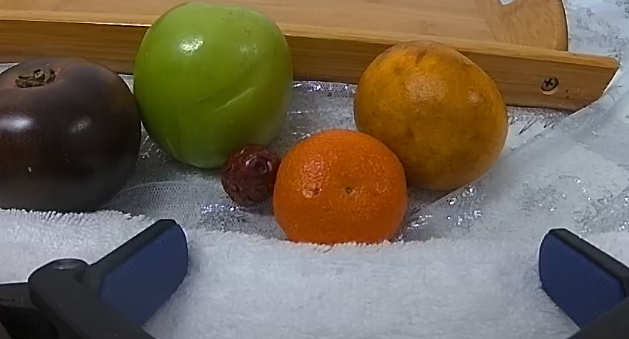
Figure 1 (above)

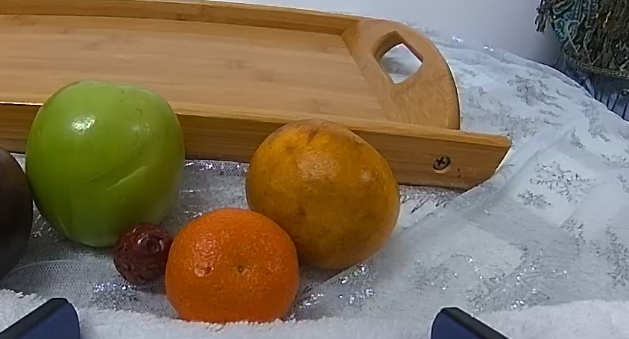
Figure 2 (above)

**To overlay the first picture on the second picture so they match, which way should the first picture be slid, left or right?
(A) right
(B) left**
B

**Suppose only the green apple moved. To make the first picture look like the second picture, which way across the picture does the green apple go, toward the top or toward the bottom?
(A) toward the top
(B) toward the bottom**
B

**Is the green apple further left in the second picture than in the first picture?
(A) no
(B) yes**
B

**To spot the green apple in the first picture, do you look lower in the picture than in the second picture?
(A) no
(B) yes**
A

